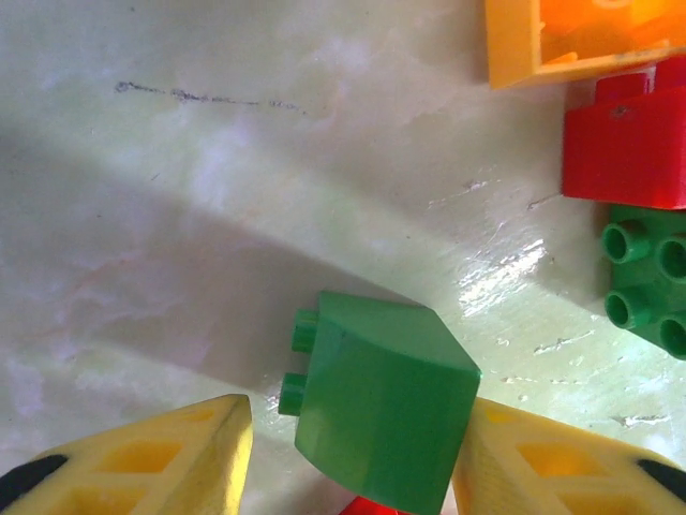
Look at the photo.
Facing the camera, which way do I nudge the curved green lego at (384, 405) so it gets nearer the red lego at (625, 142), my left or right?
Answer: left
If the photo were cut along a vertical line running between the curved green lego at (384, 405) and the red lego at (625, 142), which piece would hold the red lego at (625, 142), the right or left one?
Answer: right
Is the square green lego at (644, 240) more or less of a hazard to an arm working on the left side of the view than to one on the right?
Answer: less
